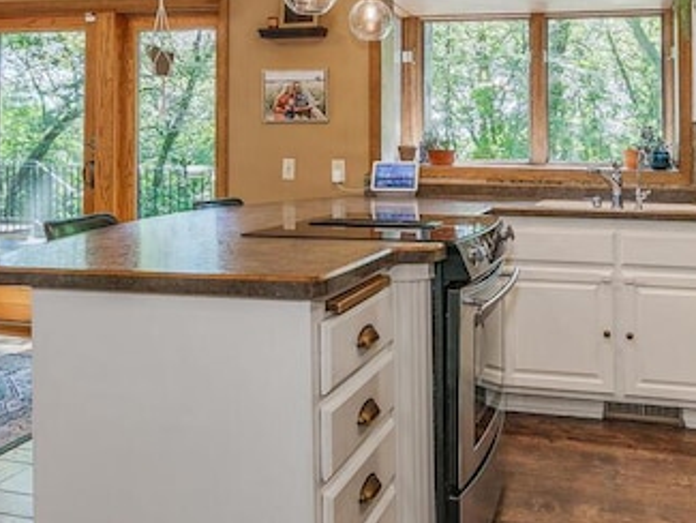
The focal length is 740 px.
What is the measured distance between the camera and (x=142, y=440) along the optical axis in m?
1.60

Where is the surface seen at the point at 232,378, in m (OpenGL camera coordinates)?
(-0.22, -0.22, -1.52)

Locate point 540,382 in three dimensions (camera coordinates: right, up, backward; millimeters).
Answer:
(868, -535, -3296)

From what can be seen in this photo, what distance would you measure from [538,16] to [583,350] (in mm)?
1944

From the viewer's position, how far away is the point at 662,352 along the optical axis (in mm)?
3088

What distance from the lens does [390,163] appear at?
3.87 m

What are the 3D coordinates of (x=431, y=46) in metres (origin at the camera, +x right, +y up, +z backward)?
(0.50, 1.28, -4.24)

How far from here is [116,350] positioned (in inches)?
62.8

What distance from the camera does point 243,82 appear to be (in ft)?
13.8

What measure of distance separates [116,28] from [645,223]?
3398mm

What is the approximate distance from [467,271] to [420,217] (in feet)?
2.15

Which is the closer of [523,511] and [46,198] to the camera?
[523,511]

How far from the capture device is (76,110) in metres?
4.89

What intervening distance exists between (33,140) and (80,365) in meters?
3.85

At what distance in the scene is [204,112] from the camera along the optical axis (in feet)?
15.1

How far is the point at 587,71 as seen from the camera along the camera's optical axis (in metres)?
3.92

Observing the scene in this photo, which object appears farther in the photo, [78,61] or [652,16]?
[78,61]

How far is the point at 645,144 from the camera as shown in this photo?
12.1 feet

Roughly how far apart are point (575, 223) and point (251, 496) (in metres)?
2.09

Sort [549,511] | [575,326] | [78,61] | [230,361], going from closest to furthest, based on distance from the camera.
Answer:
[230,361], [549,511], [575,326], [78,61]

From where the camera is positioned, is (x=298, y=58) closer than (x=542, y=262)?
No

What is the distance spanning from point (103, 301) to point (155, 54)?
3118 mm

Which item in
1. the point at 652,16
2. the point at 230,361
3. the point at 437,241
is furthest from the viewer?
the point at 652,16
